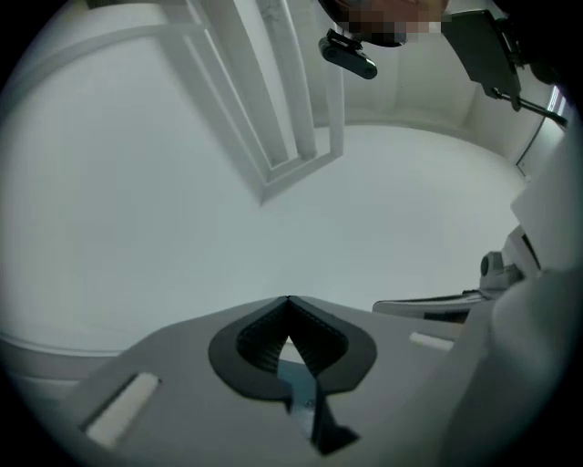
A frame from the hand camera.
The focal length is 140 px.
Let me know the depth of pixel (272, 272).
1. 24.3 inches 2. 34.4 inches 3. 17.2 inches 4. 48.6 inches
1
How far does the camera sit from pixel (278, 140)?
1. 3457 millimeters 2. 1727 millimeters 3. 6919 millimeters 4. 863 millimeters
4
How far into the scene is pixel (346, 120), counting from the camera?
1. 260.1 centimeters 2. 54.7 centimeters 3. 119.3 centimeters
3
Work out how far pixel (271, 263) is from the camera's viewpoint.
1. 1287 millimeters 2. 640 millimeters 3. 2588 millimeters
2
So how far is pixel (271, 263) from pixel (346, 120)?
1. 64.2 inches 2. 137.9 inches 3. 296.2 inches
1
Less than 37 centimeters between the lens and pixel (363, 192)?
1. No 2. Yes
1
